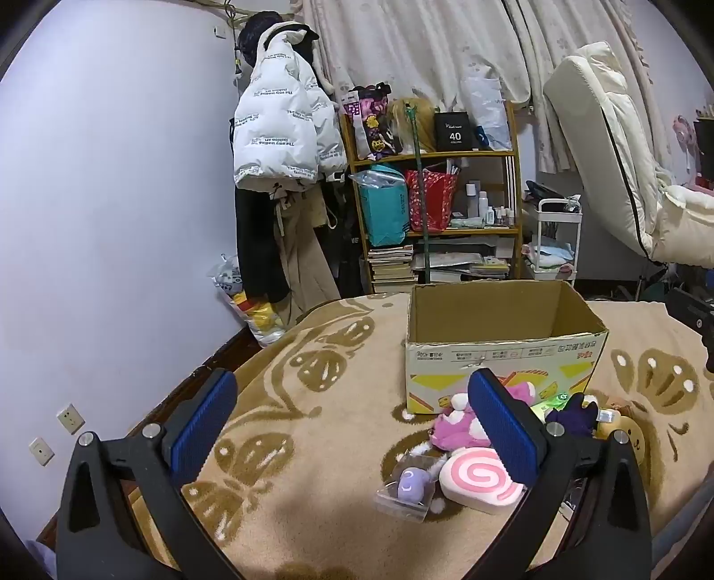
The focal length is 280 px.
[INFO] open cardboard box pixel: <504, 357>
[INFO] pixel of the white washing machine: not in frame
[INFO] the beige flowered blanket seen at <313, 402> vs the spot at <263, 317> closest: the beige flowered blanket seen at <313, 402>
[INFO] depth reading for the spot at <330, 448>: 288mm
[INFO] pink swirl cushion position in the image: <478, 480>
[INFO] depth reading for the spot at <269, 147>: 729mm
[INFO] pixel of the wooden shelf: <468, 232>
